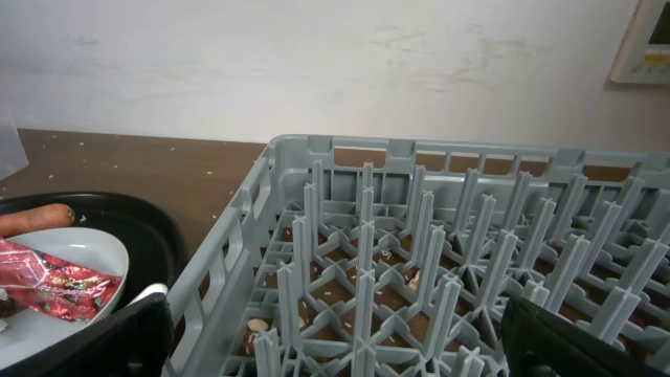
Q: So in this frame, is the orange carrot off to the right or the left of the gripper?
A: Left
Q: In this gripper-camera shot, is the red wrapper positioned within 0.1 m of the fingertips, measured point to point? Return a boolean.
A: False
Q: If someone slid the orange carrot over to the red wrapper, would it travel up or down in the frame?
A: Down
